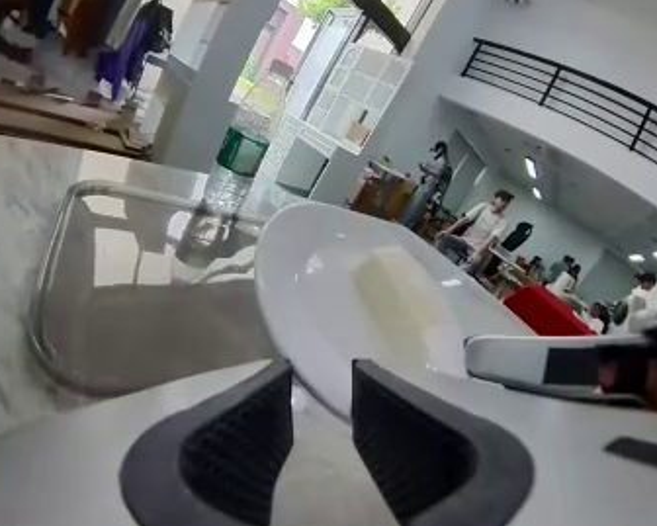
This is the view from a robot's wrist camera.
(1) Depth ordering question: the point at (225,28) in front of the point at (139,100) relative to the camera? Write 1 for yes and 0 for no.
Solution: 1
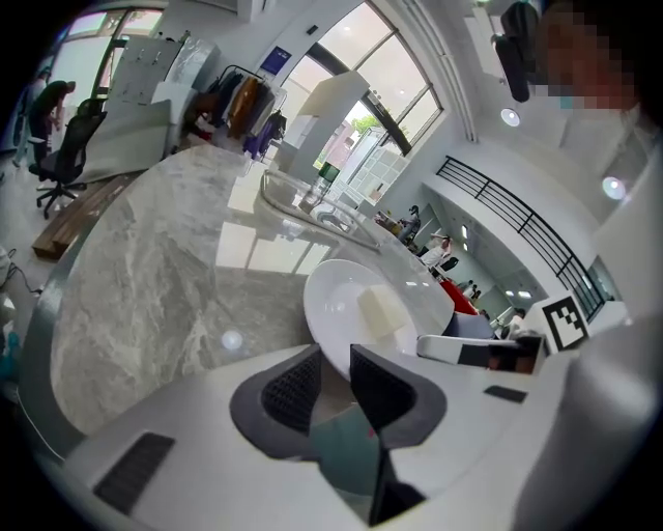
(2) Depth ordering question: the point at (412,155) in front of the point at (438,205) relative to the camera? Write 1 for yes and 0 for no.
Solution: 1
